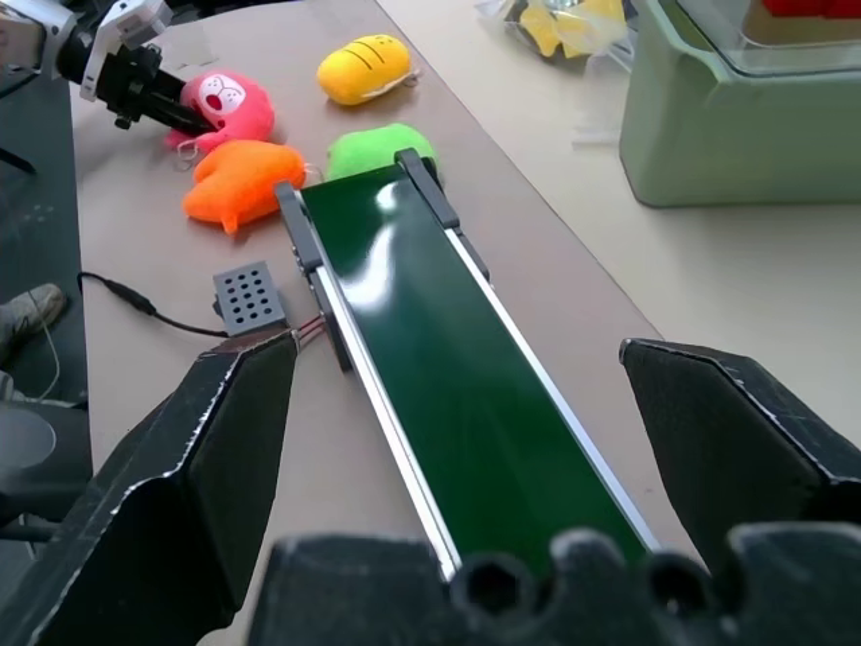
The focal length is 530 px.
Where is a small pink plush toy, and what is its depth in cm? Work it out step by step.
Location: (234, 104)
Opposite edges: (193, 108), (273, 124)
Span in pixels = √((273 − 193)² + (124 − 108)²) = 82 px
Real span ≈ 7.3 cm
Depth = focal length × real span ÷ span in pixels = 530 × 7.3 ÷ 82 = 47.2 cm
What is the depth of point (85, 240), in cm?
43.3
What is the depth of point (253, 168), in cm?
42.5
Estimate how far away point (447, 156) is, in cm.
49.1
